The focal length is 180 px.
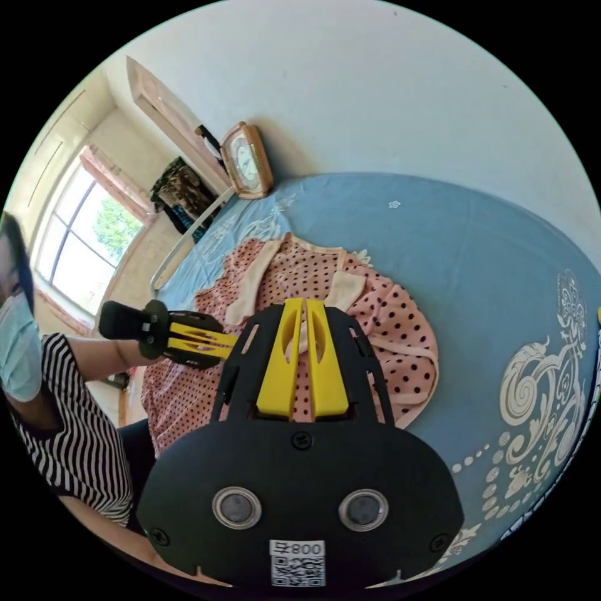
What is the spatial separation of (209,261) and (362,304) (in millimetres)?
598

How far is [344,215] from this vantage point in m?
0.32

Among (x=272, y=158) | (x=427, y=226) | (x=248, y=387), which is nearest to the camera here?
(x=248, y=387)

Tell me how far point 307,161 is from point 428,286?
0.56 metres

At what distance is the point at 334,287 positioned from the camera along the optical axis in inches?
9.53

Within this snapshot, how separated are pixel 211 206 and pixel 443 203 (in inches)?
38.28

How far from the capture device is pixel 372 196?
0.30m

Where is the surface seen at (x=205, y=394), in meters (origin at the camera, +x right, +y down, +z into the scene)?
(-0.181, 0.164, 0.276)

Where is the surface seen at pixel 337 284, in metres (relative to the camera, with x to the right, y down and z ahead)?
(0.050, -0.031, 0.241)

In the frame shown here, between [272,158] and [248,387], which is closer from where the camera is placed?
[248,387]

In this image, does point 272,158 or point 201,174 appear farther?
point 201,174

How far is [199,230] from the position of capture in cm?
178.4

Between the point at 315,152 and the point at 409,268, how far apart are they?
479 mm

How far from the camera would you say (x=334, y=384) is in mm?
67

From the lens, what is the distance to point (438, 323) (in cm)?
15.9

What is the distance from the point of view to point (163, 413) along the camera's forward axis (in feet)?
1.04

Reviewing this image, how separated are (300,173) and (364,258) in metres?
0.51

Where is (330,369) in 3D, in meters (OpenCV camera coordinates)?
(0.013, 0.027, 0.074)

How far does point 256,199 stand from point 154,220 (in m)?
2.41

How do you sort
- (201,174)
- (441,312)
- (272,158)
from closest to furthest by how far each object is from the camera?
(441,312) → (272,158) → (201,174)

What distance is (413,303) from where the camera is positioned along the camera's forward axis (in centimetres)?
17.1

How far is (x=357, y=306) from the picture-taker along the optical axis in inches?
8.15

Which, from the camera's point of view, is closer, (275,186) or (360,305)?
(360,305)
